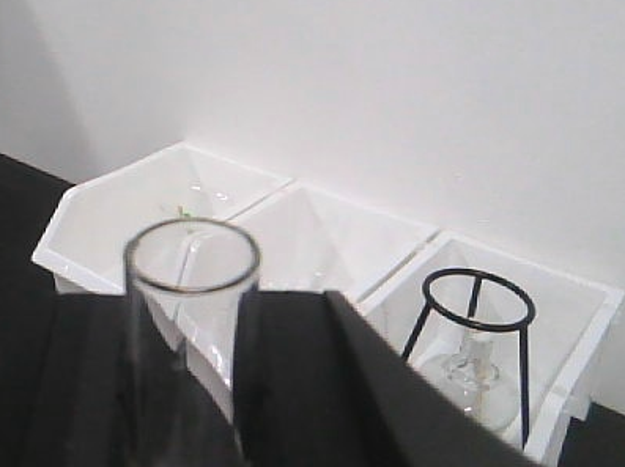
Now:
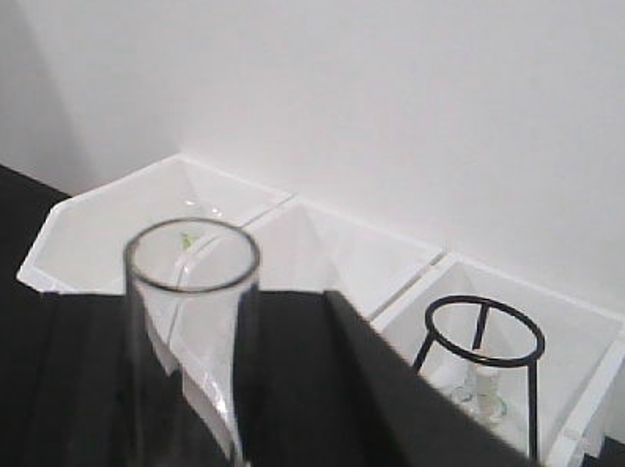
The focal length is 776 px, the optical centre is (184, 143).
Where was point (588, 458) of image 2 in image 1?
[574, 421]
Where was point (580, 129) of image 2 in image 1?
[566, 111]
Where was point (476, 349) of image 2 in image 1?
[471, 316]
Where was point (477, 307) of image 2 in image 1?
[471, 278]
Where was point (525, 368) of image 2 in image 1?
[516, 334]
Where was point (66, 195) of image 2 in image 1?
[73, 183]
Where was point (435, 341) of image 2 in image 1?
[432, 310]
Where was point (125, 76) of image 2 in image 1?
[130, 67]
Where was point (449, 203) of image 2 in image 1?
[443, 184]
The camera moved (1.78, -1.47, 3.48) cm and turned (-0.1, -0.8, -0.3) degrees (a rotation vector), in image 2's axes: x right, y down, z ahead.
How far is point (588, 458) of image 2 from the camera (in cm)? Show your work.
Same point in image 1: (574, 421)
Lens distortion: small
With the camera's turn undone = (574, 421) rotated by (0.1, 0.8, 0.3) degrees = (586, 424)
Parallax in y = 424 − 458 = -34 px
Pixels from centre = 424 − 143 = 281 px
Depth = (focal length × move down − pixels from centre × move ahead) ÷ parallax = (776 × (-1.47) − 281 × 3.48) ÷ (-34) = (-1140.72 − 977.88) ÷ (-34) = -2118.6 ÷ (-34) = 62.3 cm
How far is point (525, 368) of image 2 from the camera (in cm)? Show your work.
Same point in image 1: (516, 334)
Lens distortion: small
With the camera's turn undone = (516, 334) rotated by (0.1, 0.8, 0.3) degrees = (528, 335)
Parallax in y = 335 − 368 = -33 px
Pixels from centre = 335 − 143 = 192 px
Depth = (focal length × move down − pixels from centre × move ahead) ÷ parallax = (776 × (-1.47) − 192 × 3.48) ÷ (-33) = (-1140.72 − 668.16) ÷ (-33) = -1808.88 ÷ (-33) = 54.8 cm
